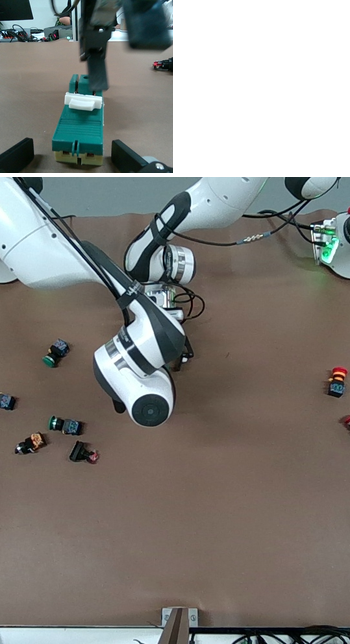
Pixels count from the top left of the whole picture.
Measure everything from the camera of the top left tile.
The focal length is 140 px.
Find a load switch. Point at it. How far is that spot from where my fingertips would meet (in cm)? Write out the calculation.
Where the fingertips would meet: at (74, 140), depth ≈ 16.4 cm
Load switch: at (80, 126), depth ≈ 12.8 cm
Ahead = object depth − fingertip depth = 12.8 − 16.4 = -3.6 cm
Right of the fingertips ≈ 0.8 cm
Down from the fingertips ≈ -2.7 cm
Total distance = √(ahead² + right² + down²) = √((-3.6)² + 0.8² + (-2.7)²) = 4.6 cm
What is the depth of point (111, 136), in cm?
15.5
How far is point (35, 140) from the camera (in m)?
0.152
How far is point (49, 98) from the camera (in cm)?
22.6
